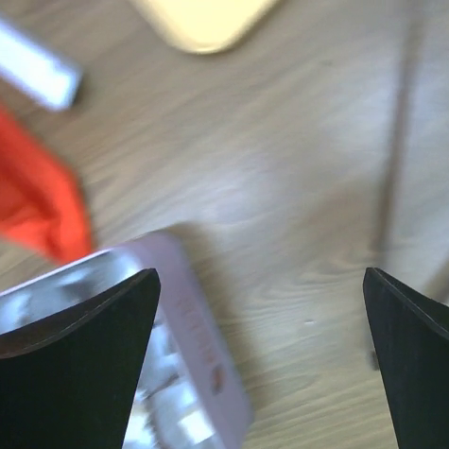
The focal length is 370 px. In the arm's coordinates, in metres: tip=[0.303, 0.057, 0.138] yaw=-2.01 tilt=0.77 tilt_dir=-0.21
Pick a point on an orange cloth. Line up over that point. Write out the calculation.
Orange cloth: pixel (25, 200)
Going straight down, the gripper lands at: (304, 234)
Gap right in the image ~ -0.212 m
Gap up in the image ~ 0.028 m
Image right, in the arm's axes = (cos(yaw), sin(yaw)) = (cos(-2.01), sin(-2.01)) = (-0.425, -0.905)
Image up, in the arm's axes = (-sin(yaw), cos(yaw)) = (0.905, -0.425)
Move = gap right * image right + gap up * image up = -0.212 * (-0.425, -0.905) + 0.028 * (0.905, -0.425) = (0.115, 0.180) m
Target = tip + move = (0.303, 0.057) + (0.115, 0.180) = (0.418, 0.237) m
Length of the move = sqrt(0.115**2 + 0.180**2) = 0.214 m
Lined up to begin with (within 0.02 m)? 0.214 >= 0.02, so no
